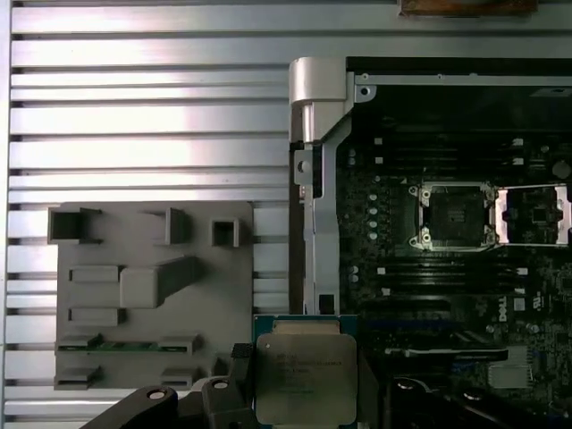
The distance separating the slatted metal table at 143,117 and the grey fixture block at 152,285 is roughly 23.6cm.
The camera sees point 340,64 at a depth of 23.5cm.
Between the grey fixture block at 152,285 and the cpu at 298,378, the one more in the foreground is the cpu.
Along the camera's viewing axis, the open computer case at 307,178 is 24.9cm out.
